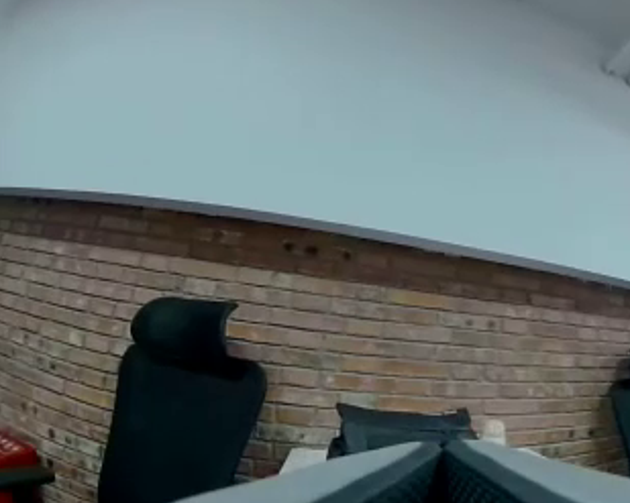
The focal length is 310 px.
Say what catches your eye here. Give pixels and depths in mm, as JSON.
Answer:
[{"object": "distant bag", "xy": [396, 428], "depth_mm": 543}]

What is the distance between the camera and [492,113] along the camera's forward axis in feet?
3.362

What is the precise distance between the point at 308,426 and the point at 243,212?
0.664 m

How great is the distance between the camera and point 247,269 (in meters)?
1.040

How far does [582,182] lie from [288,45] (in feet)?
4.193

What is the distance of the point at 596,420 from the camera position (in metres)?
0.728

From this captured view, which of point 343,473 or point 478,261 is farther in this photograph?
point 478,261

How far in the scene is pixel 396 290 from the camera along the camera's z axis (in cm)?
97.6

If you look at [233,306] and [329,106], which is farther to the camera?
[329,106]

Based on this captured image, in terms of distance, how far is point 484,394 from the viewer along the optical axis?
32.84 inches

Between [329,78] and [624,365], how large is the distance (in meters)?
1.673

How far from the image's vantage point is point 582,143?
975 millimetres

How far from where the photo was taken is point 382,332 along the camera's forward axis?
0.938 m

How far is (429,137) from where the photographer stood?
0.996m

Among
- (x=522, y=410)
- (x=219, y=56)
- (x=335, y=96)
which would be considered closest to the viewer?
(x=522, y=410)

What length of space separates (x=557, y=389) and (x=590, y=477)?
1.166 meters

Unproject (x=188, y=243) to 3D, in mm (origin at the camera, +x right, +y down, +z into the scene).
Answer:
(-420, -32, 1087)

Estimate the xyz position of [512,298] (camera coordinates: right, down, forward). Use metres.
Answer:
(0.688, 0.158, 0.926)
